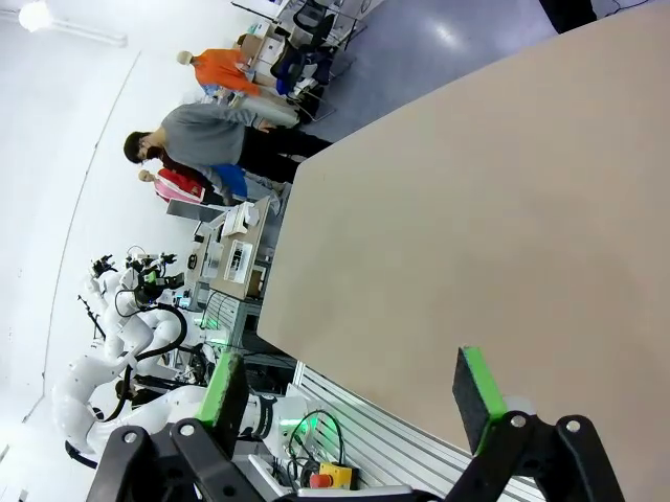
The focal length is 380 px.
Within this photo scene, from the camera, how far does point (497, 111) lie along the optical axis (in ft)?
1.722

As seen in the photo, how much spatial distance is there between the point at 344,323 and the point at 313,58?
12.165 feet

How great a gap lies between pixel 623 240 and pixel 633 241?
1.3cm

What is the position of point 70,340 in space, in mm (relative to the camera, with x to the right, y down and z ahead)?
(-2920, 916, 3376)

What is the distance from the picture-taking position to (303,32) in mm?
3601

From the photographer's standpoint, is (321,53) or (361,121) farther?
(321,53)

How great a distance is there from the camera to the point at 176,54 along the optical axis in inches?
149.34

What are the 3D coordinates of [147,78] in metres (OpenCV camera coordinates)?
(-2.183, -2.055, 3.656)

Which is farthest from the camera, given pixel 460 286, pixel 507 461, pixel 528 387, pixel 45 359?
pixel 45 359

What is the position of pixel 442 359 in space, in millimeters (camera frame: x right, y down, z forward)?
(149, 144, 507)

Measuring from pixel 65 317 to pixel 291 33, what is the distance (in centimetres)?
393.9

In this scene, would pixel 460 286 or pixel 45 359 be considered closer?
pixel 460 286

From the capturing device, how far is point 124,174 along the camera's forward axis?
3.618 meters

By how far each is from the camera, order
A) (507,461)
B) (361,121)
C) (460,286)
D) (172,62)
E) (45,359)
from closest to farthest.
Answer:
(507,461)
(460,286)
(361,121)
(45,359)
(172,62)

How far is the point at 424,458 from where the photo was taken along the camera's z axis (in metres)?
0.643

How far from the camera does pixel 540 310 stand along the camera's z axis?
1.283 feet

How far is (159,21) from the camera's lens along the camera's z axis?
3.533 meters

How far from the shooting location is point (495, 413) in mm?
100

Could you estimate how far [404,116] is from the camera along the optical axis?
764mm

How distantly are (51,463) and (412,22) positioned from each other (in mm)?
5099

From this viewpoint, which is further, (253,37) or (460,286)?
(253,37)

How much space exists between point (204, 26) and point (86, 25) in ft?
4.929

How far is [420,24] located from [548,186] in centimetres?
278.1
